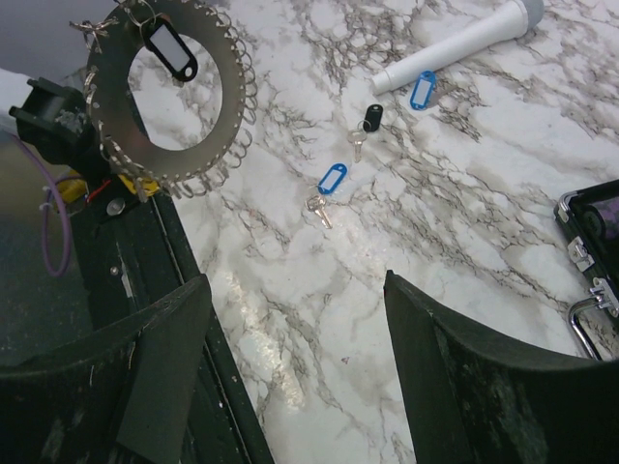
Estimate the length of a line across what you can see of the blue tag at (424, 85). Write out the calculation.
Real size ~ 5.0 cm
Endpoints: (415, 109), (430, 71)
Size in the image = sqrt((430 - 415)**2 + (109 - 71)**2) = 41 px
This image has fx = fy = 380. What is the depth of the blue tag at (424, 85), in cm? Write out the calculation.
Depth = focal length * real size / size in the image = 380 * 5.0 / 41 = 46.3 cm
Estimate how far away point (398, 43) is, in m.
0.56
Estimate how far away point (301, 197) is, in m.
0.49
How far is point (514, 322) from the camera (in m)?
0.37
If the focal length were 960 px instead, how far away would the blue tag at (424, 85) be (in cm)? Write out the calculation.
Depth = focal length * real size / size in the image = 960 * 5.0 / 41 = 117.1 cm
